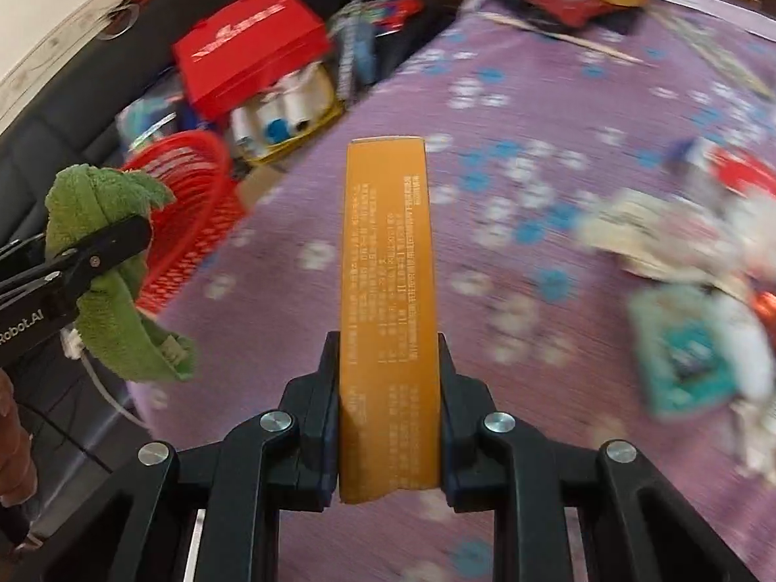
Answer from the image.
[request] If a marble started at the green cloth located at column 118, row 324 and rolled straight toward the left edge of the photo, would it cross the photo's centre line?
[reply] no
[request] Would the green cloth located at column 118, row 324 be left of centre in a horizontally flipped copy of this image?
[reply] no
